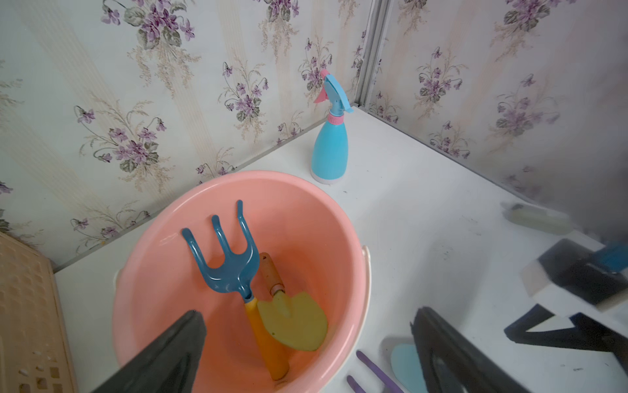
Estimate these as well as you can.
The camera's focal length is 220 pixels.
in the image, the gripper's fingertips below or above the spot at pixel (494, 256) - below
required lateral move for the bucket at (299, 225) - left
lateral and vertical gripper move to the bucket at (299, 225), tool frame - 0.014m left and 0.081m down
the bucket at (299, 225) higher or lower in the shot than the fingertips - higher
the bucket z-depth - 0.296m
